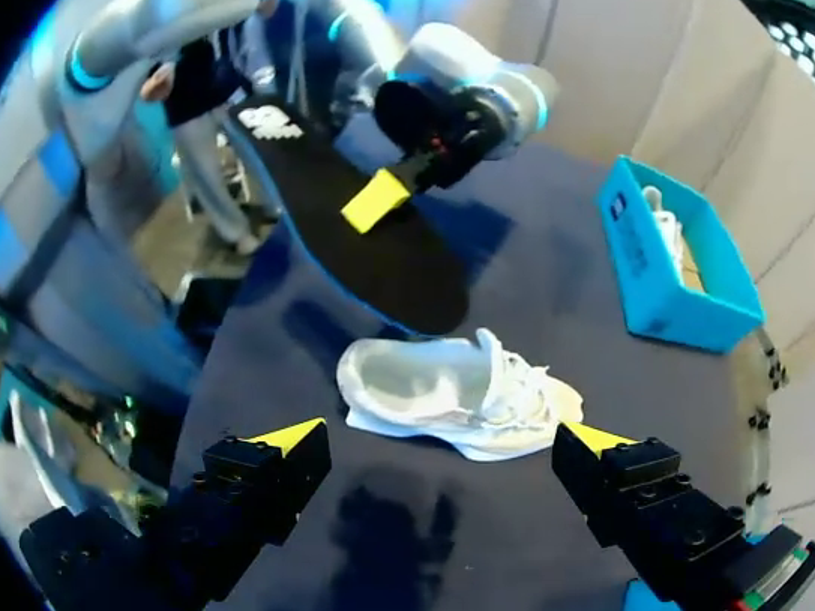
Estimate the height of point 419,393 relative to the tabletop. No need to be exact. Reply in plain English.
Measured up from the tabletop, point 419,393 is at 4 cm.
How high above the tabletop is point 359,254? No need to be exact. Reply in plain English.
Point 359,254 is 23 cm above the tabletop.
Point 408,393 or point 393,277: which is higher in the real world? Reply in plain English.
Of point 408,393 and point 393,277, point 393,277 is higher.
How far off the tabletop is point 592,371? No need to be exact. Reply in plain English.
Measured up from the tabletop, point 592,371 is at 0 cm.
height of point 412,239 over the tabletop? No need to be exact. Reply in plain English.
Relative to the tabletop, the height of point 412,239 is 22 cm.
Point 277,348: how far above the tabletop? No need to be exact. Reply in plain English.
Measured up from the tabletop, point 277,348 is at 0 cm.
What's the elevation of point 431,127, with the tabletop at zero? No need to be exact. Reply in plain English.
Relative to the tabletop, the height of point 431,127 is 27 cm.
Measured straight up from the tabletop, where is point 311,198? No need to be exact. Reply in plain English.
Point 311,198 is 26 cm above the tabletop.
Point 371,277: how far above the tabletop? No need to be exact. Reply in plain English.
Relative to the tabletop, the height of point 371,277 is 22 cm.
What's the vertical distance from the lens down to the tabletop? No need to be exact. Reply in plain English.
The camera is 38 cm above the tabletop.
